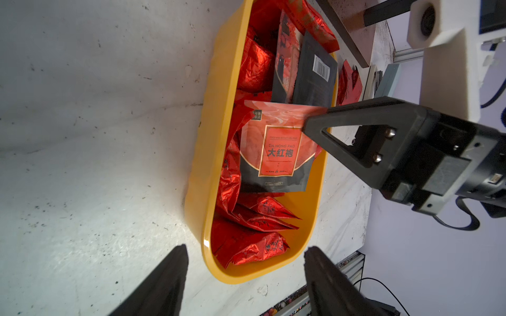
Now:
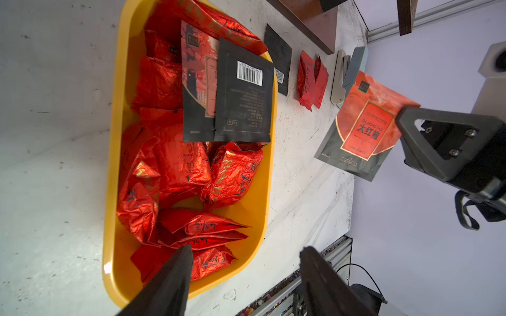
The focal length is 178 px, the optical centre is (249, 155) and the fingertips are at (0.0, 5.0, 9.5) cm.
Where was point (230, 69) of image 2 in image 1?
[308, 61]
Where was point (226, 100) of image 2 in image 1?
[303, 89]
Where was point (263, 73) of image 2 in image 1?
[330, 70]
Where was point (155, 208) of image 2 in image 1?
[241, 181]
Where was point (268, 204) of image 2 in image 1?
[320, 198]
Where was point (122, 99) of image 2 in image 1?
[238, 69]
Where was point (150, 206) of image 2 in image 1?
[238, 178]
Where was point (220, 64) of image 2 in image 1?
[302, 55]
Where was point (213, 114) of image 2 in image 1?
[290, 101]
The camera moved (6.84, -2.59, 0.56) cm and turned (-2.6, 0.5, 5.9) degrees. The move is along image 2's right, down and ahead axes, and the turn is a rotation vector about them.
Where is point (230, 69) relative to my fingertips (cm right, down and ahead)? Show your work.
Match in image 1: (308, 61)
Lens distortion: small
Without the rotation = (308, 61) rotated by (2.6, -0.5, -5.9) degrees = (297, 45)
Disparity in x = 297 - 230 = 67 px
Pixels from centre = 297 - 249 = 48 px
Depth = (focal length * move right - pixels from centre * move ahead) / disparity = (178 * 6.84 - 48 * 0.56) / 67 = (1217.52 - 26.88) / 67 = 1190.64 / 67 = 17.8 cm
Right of the camera ≈ -1.9 cm
Down from the camera ≈ -8.1 cm
From the fingertips = (right, down, depth) - fingertips = (-1.9, -8.1, 17.8) - (0.0, 5.0, 9.5) = (-1.9, -13.1, 8.3) cm
Between the fingers? no
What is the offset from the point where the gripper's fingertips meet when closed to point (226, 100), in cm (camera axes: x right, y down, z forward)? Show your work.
Match in image 1: (303, 89)
Lens distortion: small
Without the rotation = (303, 89) rotated by (2.6, -0.5, -5.9) degrees = (295, 75)
Disparity in x = 295 - 226 = 69 px
Pixels from centre = 295 - 249 = 46 px
Depth = (focal length * move right - pixels from centre * move ahead) / disparity = (178 * 6.84 - 46 * 0.56) / 69 = (1217.52 - 25.76) / 69 = 1191.76 / 69 = 17.3 cm
Right of the camera ≈ -2.2 cm
Down from the camera ≈ -5.0 cm
From the fingertips = (right, down, depth) - fingertips = (-2.2, -5.0, 17.3) - (0.0, 5.0, 9.5) = (-2.2, -10.0, 7.8) cm
Between the fingers? no
